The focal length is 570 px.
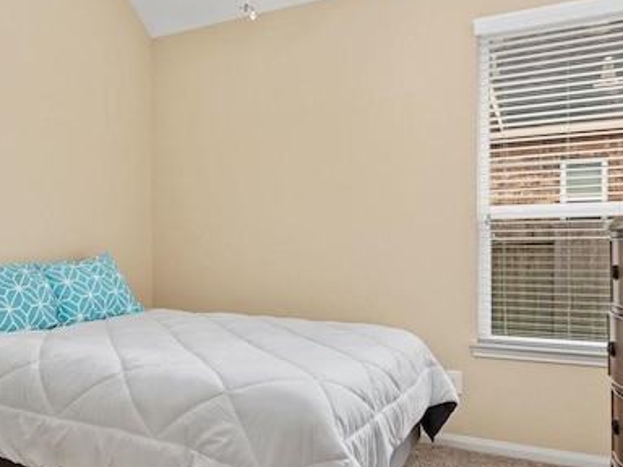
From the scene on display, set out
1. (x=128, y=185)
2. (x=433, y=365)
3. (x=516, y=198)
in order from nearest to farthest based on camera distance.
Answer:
(x=433, y=365) < (x=516, y=198) < (x=128, y=185)

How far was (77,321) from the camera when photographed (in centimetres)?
270

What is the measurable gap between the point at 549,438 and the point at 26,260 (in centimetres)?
291

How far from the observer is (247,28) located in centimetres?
374

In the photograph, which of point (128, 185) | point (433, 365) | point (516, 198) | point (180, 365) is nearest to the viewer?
point (180, 365)

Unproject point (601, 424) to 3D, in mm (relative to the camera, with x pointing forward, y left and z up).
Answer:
(2948, -1411, -942)

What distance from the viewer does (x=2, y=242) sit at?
9.32 feet

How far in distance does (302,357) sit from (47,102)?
222cm

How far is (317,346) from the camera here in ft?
7.32

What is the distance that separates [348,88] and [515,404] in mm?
1995

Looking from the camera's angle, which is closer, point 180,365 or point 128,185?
point 180,365

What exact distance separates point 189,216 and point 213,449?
253 cm

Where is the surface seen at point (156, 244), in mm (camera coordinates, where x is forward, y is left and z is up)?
(4011, 1125, -76)

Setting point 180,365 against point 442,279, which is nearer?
point 180,365

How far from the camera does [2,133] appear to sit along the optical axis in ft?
9.39

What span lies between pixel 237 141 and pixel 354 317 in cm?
138

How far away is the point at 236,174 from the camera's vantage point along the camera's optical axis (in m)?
3.76

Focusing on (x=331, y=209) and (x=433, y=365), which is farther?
(x=331, y=209)

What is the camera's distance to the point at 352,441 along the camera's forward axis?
1.65 metres

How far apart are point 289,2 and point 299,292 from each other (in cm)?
181

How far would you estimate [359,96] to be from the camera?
3.44 meters

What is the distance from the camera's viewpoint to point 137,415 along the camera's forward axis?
167 cm

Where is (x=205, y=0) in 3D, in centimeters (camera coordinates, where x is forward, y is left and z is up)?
(371, 70, 152)
